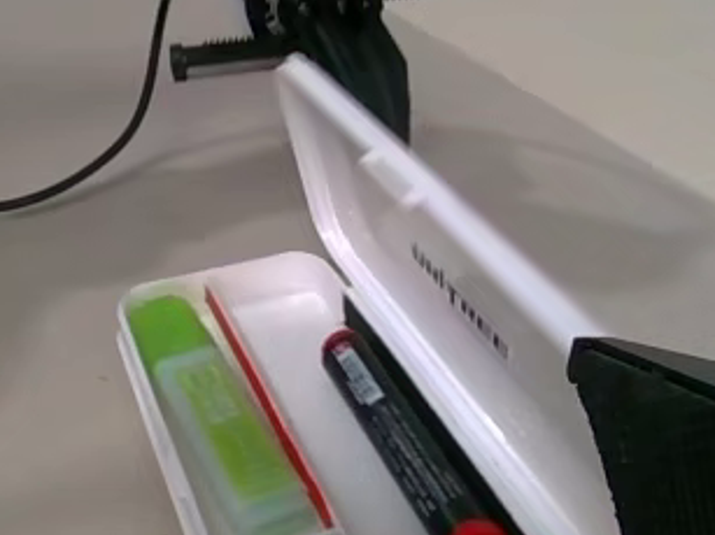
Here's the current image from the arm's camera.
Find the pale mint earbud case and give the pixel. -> not visible
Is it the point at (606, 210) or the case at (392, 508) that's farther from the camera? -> point at (606, 210)
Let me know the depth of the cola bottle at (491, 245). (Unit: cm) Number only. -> not in view
